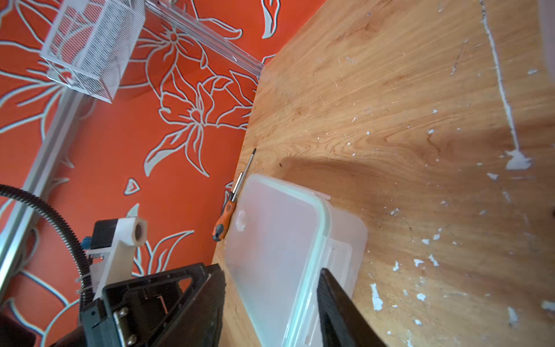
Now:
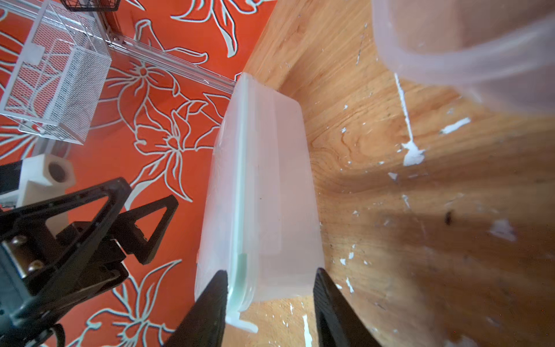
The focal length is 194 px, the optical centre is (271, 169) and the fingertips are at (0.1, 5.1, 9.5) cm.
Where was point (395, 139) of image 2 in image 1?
[497, 146]
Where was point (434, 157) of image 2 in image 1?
[543, 165]
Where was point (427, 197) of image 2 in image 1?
[531, 196]
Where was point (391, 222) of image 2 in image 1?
[488, 213]
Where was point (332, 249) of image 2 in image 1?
[412, 230]
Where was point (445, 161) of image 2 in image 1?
[554, 169]
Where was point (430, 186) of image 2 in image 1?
[536, 187]
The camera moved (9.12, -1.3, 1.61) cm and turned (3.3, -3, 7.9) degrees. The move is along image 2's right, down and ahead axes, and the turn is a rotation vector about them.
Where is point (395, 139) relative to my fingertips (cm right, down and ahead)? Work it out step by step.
Match in image 1: (497, 146)
Lens distortion: small
With the camera's turn undone = (497, 146) rotated by (-3.3, 3, -7.9) degrees = (515, 123)
Disparity in x = 515 - 395 = 120 px
Pixels from centre = 515 - 271 = 244 px
Depth = (focal length × move right - pixels from centre × move ahead) / disparity = (194 × 9.12 - 244 × 1.61) / 120 = (1769.28 - 392.84) / 120 = 1376.44 / 120 = 11.5 cm
Right of the camera = (x - centre x) × depth / focal length = (395 - 271) × 11.5 / 194 = 7.4 cm
Down from the camera = (y - centre y) × depth / focal length = (139 - 169) × 11.5 / 194 = -1.8 cm
Offset = (right, down, depth) - fingertips = (7.4, -1.8, 11.5) - (0.1, 5.1, 9.5) = (7.3, -6.9, 2.0) cm
Between the fingers? no
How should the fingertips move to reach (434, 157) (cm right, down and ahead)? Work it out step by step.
Match in image 1: (543, 165)
Lens distortion: small
With the camera's turn undone = (543, 165) rotated by (-3.3, 3, -7.9) degrees = (571, 135)
Disparity in x = 571 - 434 = 137 px
Pixels from centre = 571 - 271 = 300 px
Depth = (focal length × move right - pixels from centre × move ahead) / disparity = (194 × 9.12 - 300 × 1.61) / 137 = (1769.28 - 483) / 137 = 1286.28 / 137 = 9.4 cm
Right of the camera = (x - centre x) × depth / focal length = (434 - 271) × 9.4 / 194 = 7.9 cm
Down from the camera = (y - centre y) × depth / focal length = (157 - 169) × 9.4 / 194 = -0.6 cm
Offset = (right, down, depth) - fingertips = (7.9, -0.6, 9.4) - (0.1, 5.1, 9.5) = (7.8, -5.7, -0.1) cm
Between the fingers? no
